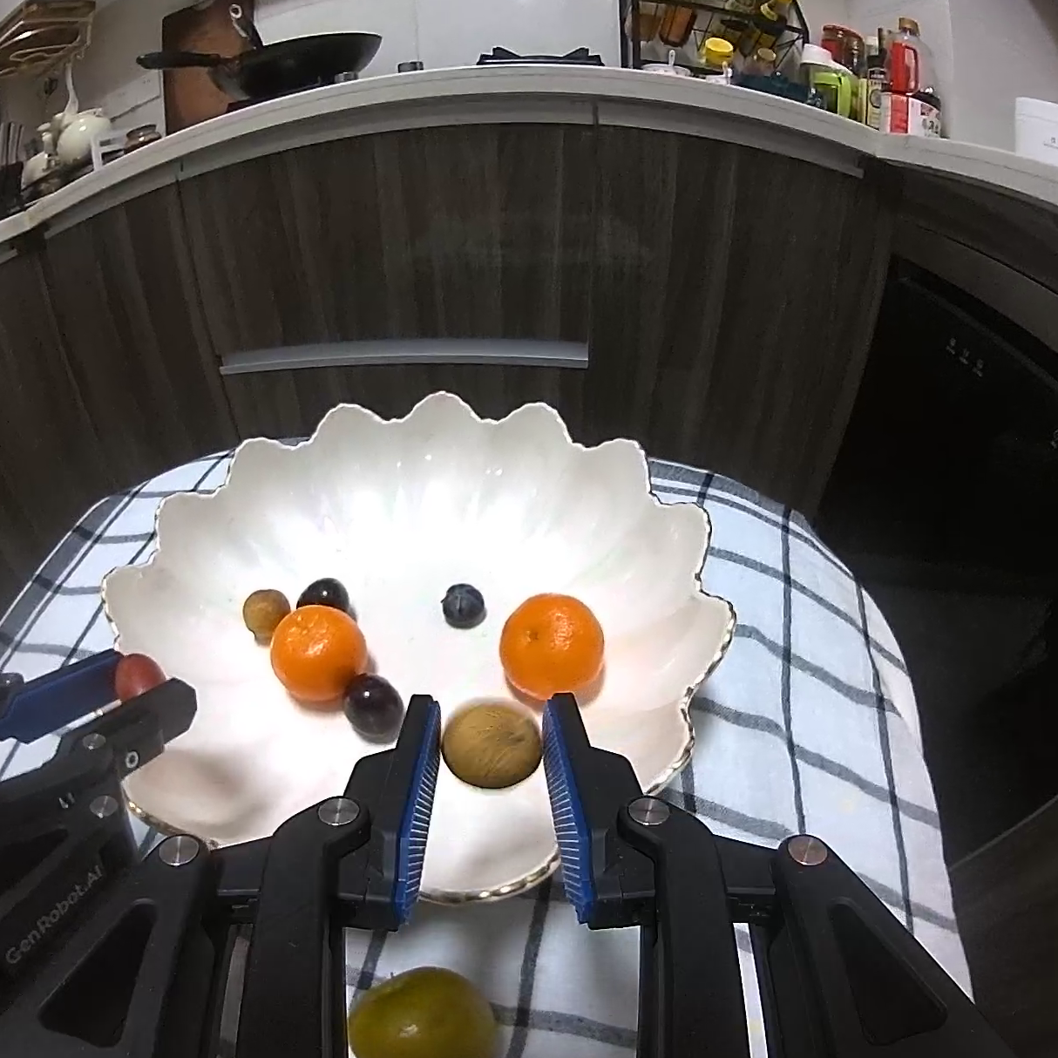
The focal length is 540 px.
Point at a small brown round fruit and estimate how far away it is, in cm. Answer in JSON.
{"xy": [490, 749], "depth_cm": 11.3}
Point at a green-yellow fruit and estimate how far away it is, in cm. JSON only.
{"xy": [422, 1024], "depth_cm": 11.2}
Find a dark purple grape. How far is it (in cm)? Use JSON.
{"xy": [374, 705], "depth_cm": 21.3}
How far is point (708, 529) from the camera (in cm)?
22.2
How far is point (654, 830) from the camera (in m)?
0.070
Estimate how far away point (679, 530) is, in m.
0.235
